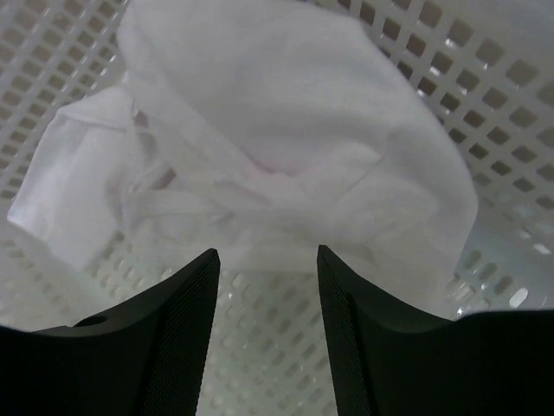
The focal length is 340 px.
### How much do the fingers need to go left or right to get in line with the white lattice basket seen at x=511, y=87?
2.9 inches to the right.

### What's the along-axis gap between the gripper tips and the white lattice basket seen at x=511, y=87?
Around 0.4 inches.

